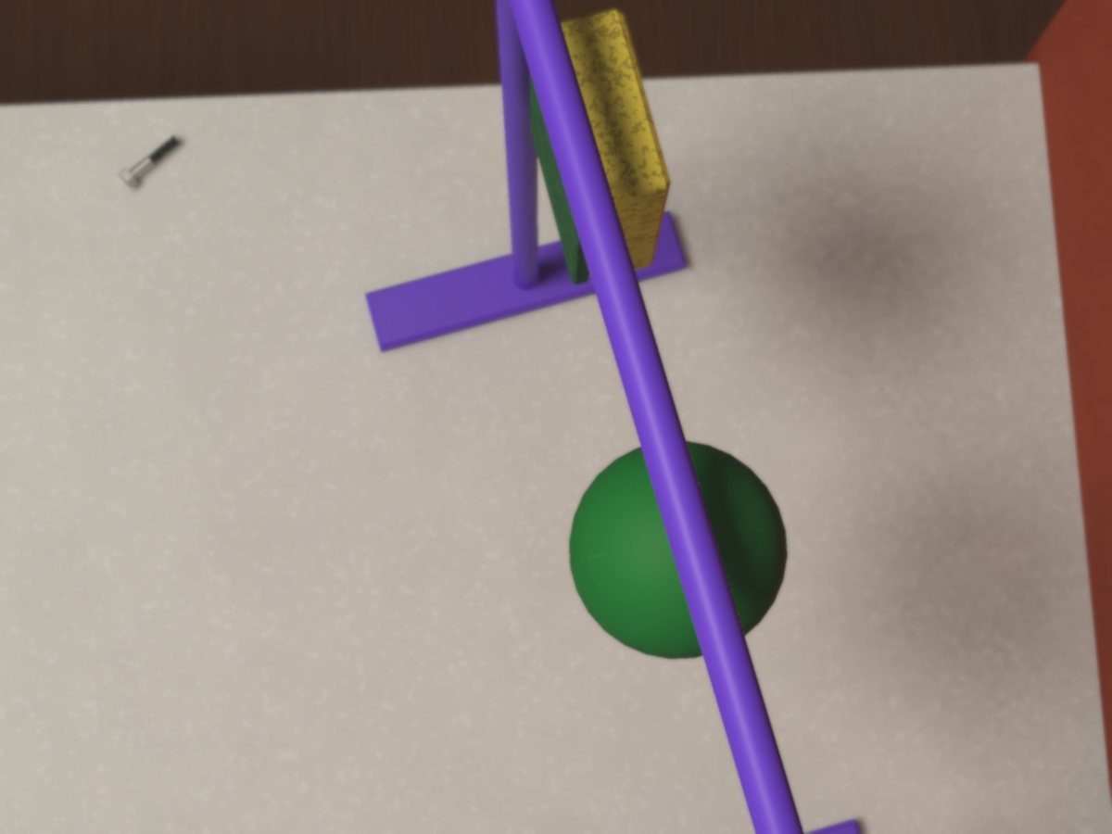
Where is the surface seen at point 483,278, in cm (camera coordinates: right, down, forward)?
(-3.7, -7.0, 90.8)

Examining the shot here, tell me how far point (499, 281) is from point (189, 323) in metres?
0.158

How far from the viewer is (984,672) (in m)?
0.887

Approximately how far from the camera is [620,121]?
55.4 centimetres

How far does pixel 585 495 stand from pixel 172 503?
40.3cm

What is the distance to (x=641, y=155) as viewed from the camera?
0.552 m

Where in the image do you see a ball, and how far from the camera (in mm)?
(642,559), 522 mm

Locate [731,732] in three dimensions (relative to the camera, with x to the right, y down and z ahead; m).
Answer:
(0.047, 0.085, 0.486)

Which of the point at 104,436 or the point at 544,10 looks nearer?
the point at 544,10

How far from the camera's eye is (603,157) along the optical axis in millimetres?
552

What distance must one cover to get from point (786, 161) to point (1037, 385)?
17.1 centimetres

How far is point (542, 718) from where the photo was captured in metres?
0.881

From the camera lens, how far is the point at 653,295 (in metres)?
0.919

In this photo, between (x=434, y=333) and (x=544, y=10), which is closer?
(x=544, y=10)

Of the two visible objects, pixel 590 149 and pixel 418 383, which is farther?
pixel 418 383

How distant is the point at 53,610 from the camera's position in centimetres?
88.9

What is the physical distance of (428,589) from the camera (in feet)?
2.926

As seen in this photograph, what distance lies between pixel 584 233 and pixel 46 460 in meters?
0.477
